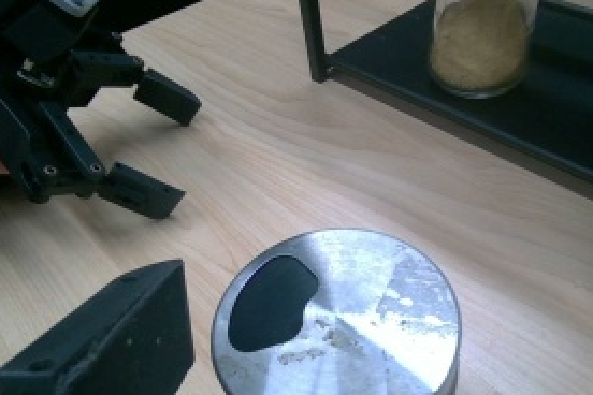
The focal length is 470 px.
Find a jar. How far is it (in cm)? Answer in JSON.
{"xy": [484, 11], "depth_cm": 29.1}
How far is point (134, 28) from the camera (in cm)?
43.4
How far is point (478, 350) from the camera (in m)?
0.199
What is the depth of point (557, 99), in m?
0.304
